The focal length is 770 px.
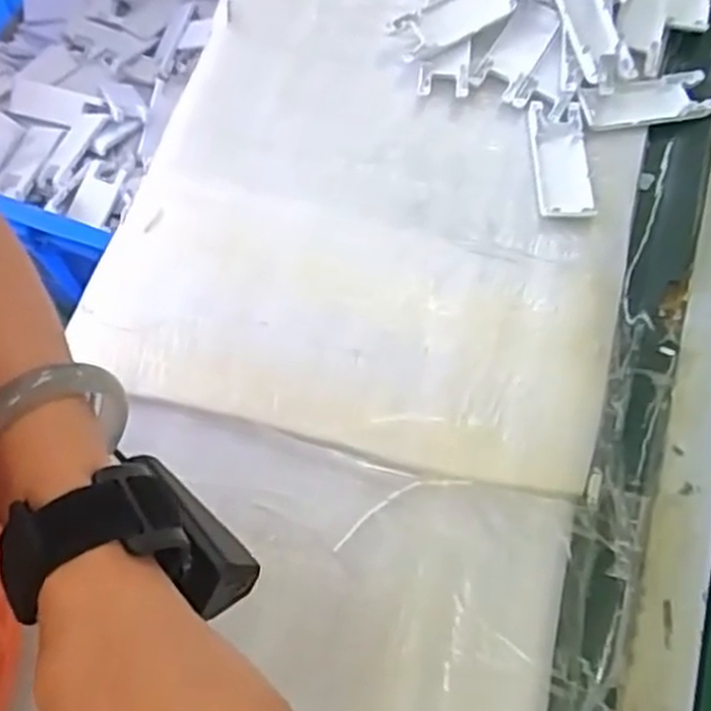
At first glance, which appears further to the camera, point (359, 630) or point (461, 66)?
point (461, 66)

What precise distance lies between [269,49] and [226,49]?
1.39 inches

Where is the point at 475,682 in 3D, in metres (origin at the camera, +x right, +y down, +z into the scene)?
(0.070, 0.191, 0.457)

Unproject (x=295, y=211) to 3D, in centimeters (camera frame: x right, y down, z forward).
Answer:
(-4.4, -10.6, 56.5)

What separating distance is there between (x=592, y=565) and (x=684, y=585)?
0.061m

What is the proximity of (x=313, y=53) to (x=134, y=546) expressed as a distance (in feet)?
1.578

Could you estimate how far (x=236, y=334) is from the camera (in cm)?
52.0

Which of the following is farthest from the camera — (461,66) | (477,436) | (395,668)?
(461,66)

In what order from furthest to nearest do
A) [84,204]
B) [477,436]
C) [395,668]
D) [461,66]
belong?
[84,204] > [461,66] > [477,436] > [395,668]

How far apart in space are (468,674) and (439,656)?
1.9 cm

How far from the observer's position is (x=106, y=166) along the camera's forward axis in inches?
31.43

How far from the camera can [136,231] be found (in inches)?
21.46

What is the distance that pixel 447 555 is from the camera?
0.483 meters

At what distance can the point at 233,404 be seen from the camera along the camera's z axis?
505 mm

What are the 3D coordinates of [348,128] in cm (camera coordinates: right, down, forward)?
(-0.6, -17.8, 60.2)

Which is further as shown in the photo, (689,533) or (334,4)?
(334,4)

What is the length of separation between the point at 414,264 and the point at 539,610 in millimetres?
245

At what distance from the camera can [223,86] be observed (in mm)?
602

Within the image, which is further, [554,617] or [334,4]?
[334,4]

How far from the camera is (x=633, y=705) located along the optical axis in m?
0.464

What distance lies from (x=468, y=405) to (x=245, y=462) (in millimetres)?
150

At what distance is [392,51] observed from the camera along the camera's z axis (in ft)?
2.050

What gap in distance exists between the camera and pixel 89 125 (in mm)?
823
